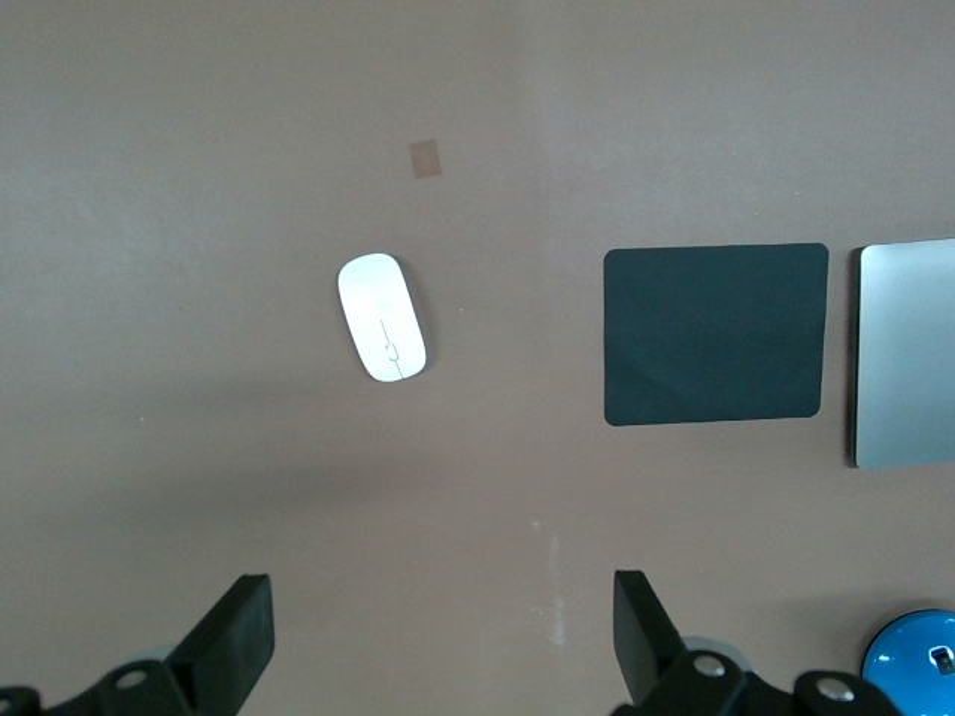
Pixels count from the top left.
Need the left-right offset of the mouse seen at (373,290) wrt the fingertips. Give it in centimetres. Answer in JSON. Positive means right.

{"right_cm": -8.5}

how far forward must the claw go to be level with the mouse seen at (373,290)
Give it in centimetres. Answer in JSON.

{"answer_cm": 35.2}

